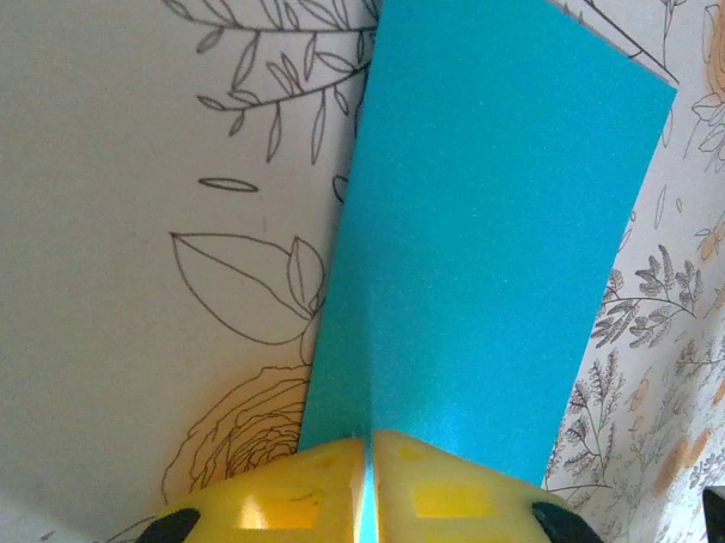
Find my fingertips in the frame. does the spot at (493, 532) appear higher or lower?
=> The spot at (493, 532) is lower in the frame.
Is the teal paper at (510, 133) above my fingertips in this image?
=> Yes.
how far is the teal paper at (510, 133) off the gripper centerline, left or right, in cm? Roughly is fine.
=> About 3 cm to the right.
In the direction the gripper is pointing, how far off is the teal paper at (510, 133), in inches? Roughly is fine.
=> Around 1 in forward.
